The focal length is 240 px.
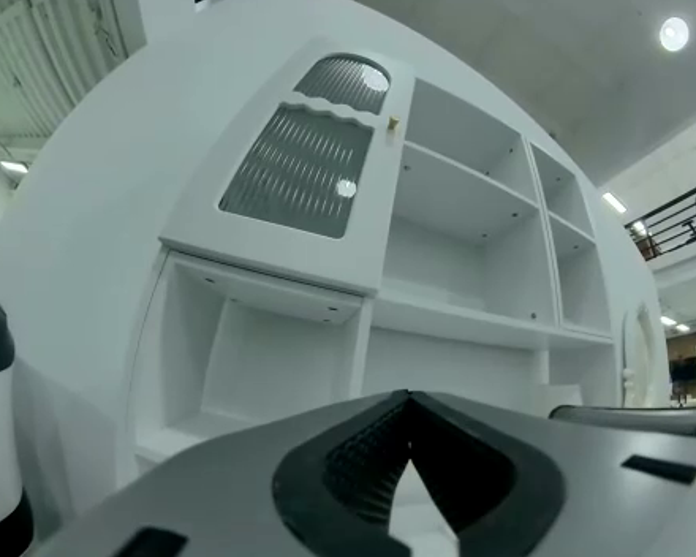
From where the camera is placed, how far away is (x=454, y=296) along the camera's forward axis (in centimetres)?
60.0

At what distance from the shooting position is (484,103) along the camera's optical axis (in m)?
1.012

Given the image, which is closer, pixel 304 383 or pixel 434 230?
pixel 304 383

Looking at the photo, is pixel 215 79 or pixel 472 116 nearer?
pixel 472 116

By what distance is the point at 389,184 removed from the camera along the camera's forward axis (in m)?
0.364

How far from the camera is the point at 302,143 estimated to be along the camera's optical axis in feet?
1.229

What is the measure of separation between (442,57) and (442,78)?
0.390 metres

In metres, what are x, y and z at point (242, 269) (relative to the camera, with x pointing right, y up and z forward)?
(-0.135, 0.010, 0.307)

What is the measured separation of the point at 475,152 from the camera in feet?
2.150

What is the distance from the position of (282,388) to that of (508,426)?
0.496 metres

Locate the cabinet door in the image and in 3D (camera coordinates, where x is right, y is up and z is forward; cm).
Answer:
(307, 157), at (-7.1, 19.3, 36.7)

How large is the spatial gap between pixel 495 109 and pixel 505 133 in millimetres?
781

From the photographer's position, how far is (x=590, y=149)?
7.730 feet

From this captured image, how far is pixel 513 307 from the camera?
48.8cm

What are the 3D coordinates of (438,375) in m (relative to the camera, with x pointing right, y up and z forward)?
(0.215, -0.245, 0.537)

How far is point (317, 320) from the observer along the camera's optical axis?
1.646 ft

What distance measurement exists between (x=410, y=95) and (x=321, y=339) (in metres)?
0.589

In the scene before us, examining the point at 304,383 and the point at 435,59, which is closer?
the point at 304,383
